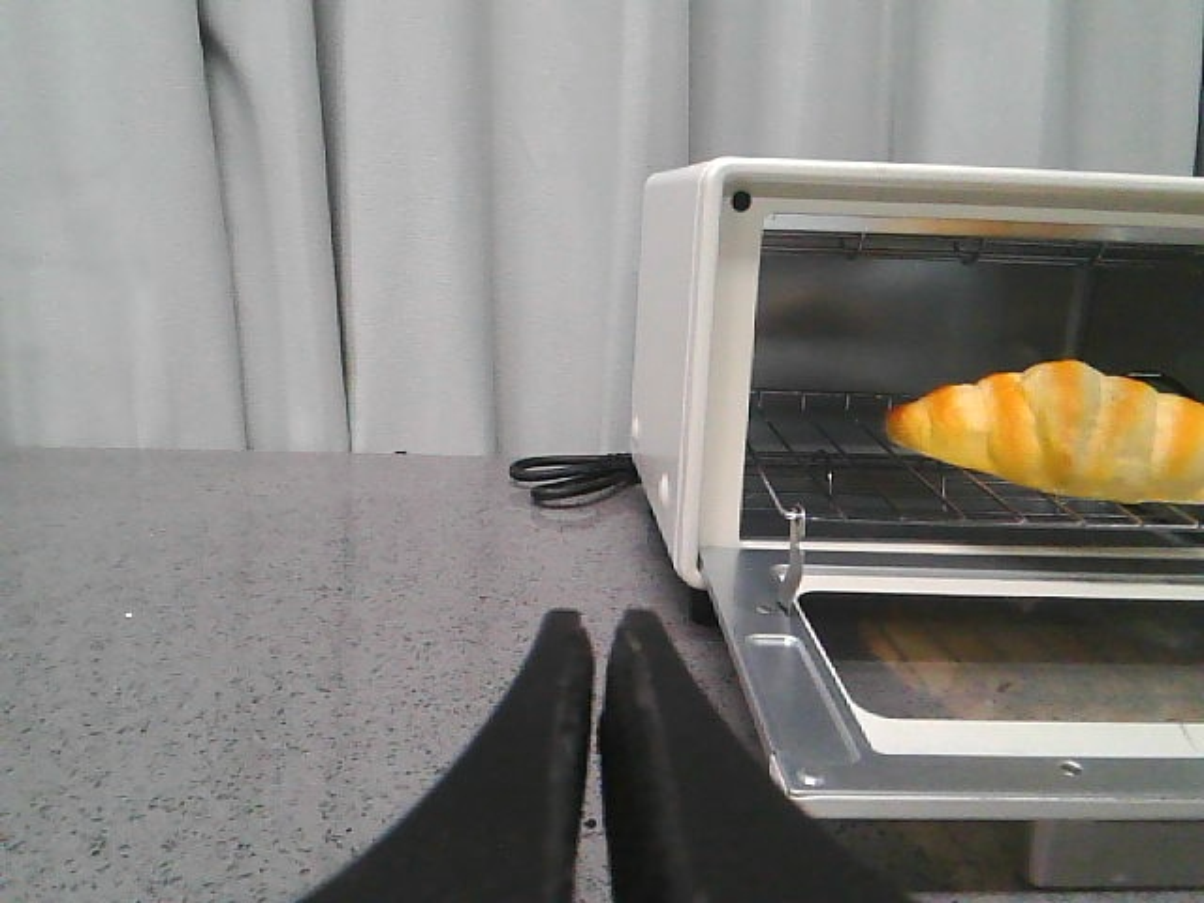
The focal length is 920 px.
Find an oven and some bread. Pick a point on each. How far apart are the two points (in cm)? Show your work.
Oven: at (964, 644), depth ≈ 41.2 cm
Bread: at (1060, 427), depth ≈ 36.6 cm
Gap across the image ≈ 9.8 cm
Depth gap = 41.2 - 36.6 = 4.6 cm
Straight-line distance = √(gap across the image² + depth gap²) = √(9.8² + 4.6²) = 10.8 cm
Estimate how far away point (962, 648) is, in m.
0.41
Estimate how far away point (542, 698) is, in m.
0.09
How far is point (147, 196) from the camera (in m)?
0.64
